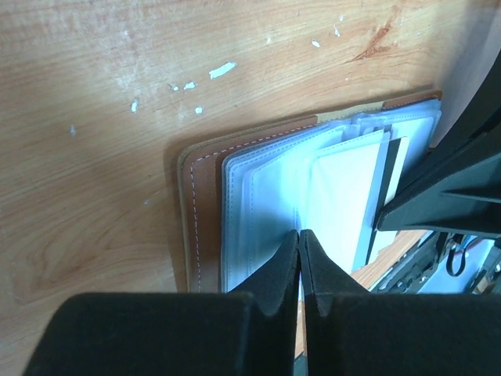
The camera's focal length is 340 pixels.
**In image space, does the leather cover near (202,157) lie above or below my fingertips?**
Above.

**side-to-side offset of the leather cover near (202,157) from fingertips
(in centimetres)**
Left 3.0 cm.

